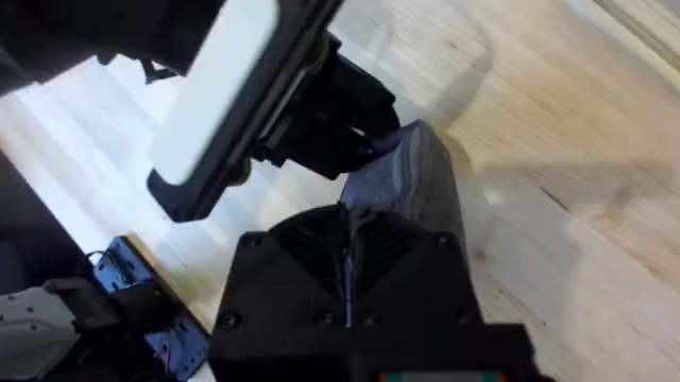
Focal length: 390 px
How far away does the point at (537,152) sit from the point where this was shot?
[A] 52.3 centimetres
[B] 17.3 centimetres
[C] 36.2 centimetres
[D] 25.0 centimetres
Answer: [C]
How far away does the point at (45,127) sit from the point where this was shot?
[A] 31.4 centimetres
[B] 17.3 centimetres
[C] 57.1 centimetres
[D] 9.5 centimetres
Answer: [C]
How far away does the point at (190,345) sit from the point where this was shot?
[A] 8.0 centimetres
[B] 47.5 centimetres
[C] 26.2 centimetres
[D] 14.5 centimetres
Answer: [B]
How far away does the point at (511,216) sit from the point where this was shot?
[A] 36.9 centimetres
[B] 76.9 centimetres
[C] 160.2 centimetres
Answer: [A]
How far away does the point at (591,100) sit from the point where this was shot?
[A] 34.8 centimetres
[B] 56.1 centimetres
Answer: [A]
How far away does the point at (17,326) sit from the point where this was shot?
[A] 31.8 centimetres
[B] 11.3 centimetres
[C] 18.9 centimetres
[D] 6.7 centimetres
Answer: [A]
